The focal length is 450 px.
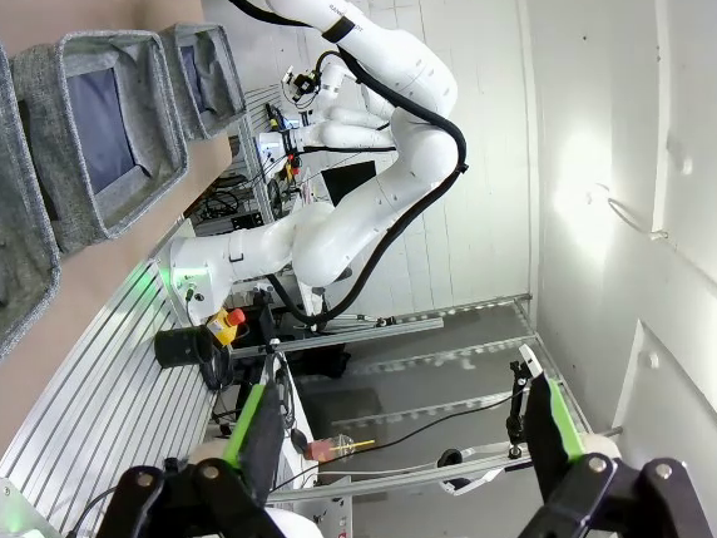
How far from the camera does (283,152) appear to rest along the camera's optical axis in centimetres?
209.0

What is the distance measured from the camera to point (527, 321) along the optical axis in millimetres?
4058

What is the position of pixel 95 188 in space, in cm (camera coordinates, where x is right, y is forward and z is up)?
(-33.6, 50.8, 10.2)

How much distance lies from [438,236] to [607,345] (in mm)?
1765

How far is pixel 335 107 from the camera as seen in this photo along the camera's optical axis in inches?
92.96

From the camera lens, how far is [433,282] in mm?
4149

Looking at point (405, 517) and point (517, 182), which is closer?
point (405, 517)

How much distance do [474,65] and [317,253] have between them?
10.179 ft

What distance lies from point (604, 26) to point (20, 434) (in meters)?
3.050

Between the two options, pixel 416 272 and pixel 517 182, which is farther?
pixel 416 272

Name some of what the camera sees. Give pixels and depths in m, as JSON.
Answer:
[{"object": "plain white wall", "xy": [649, 151], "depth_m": 2.004}]

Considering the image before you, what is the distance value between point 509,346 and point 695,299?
6.829ft

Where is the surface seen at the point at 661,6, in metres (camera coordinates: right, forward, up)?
(1.431, 1.565, 1.267)

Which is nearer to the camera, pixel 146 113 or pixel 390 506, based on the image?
pixel 146 113

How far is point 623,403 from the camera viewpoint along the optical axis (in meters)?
2.556

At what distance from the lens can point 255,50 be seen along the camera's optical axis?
128.78 inches

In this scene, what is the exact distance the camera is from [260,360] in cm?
134.1

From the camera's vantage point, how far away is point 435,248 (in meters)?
4.017
